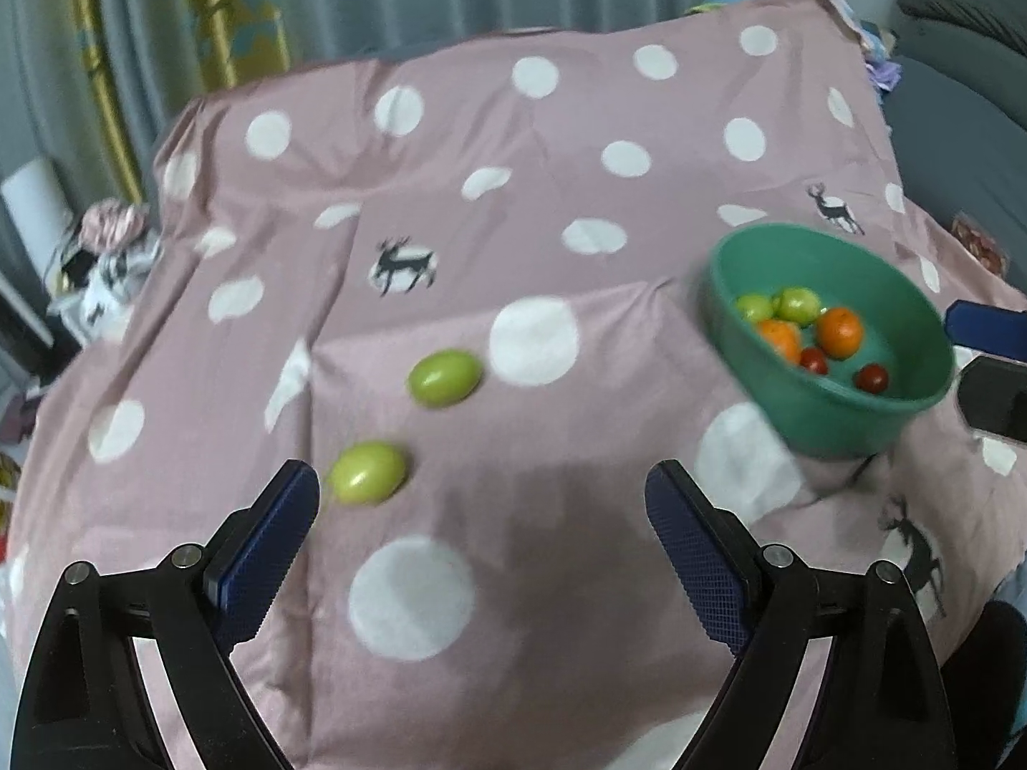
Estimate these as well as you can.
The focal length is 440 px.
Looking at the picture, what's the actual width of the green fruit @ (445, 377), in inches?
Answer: 1.4
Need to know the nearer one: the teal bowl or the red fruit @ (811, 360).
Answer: teal bowl
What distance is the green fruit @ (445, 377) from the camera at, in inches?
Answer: 11.1
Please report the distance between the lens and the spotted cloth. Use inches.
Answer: 19.7
